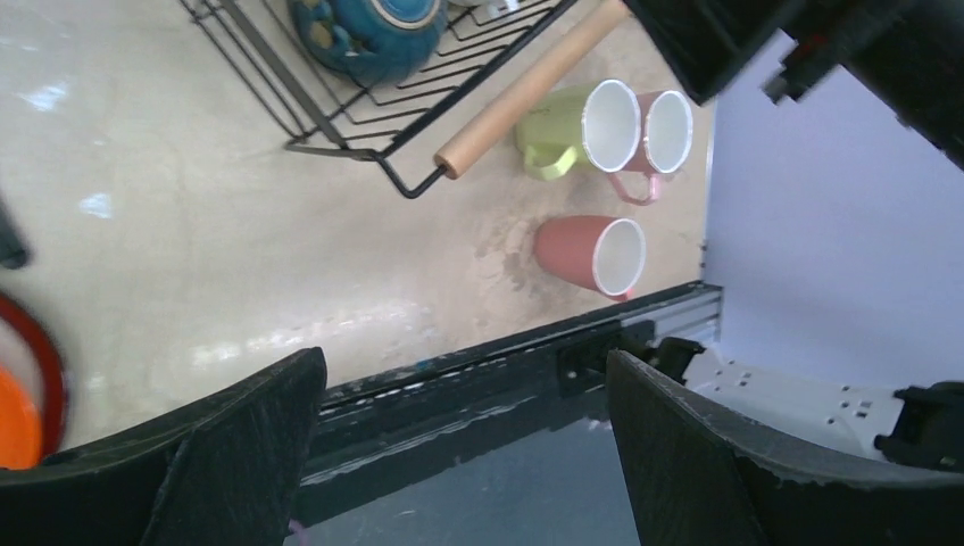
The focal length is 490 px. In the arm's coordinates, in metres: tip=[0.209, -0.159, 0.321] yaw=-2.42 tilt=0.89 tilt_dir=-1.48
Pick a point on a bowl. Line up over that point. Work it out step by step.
Bowl: at (370, 39)
Where the gripper would land: (250, 255)
Offset right in the image ≈ 0.069 m
Offset up in the image ≈ 0.157 m
Image right, in the arm's axes = (cos(yaw), sin(yaw)) = (cos(-2.42), sin(-2.42)) = (-0.751, -0.661)
Image up, in the arm's axes = (-sin(yaw), cos(yaw)) = (0.661, -0.751)
Move = offset right * image right + offset up * image up = 0.069 * (-0.751, -0.661) + 0.157 * (0.661, -0.751) = (0.052, -0.164) m
Target = tip + move = (0.209, -0.159) + (0.052, -0.164) = (0.261, -0.323) m
Distance to move = sqrt(0.052^2 + (-0.164)^2) = 0.172 m
Already lined up (within 0.02 m)? 0.172 >= 0.02, so no
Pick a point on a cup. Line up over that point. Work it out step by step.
Cup: at (590, 247)
Where the gripper would land: (250, 255)
Offset right in the image ≈ 0.298 m
Offset up in the image ≈ 0.000 m
Image right, in the arm's axes = (cos(yaw), sin(yaw)) = (cos(-2.42), sin(-2.42)) = (-0.751, -0.661)
Image up, in the arm's axes = (-sin(yaw), cos(yaw)) = (0.661, -0.751)
Move = offset right * image right + offset up * image up = 0.298 * (-0.751, -0.661) + 0.000 * (0.661, -0.751) = (-0.224, -0.197) m
Target = tip + move = (0.209, -0.159) + (-0.224, -0.197) = (-0.015, -0.356) m
Distance to move = sqrt((-0.224)^2 + (-0.197)^2) = 0.298 m
Already lined up (within 0.02 m)? 0.298 >= 0.02, so no
